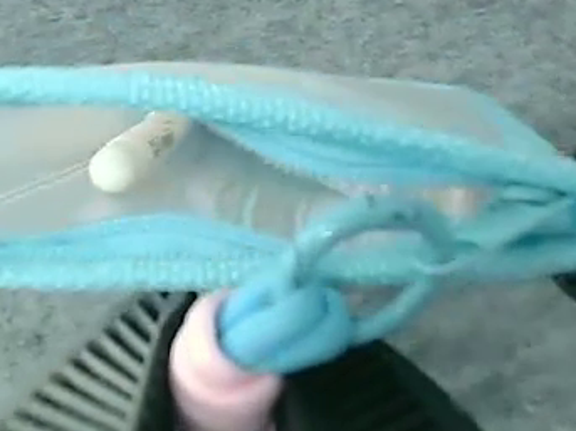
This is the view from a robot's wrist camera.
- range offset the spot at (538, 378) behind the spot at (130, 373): 12.9 centimetres.
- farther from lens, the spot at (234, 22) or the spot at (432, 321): The spot at (234, 22).
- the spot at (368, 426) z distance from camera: 9.3 centimetres.
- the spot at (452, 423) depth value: 9.3 centimetres.
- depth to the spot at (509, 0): 32.4 centimetres.
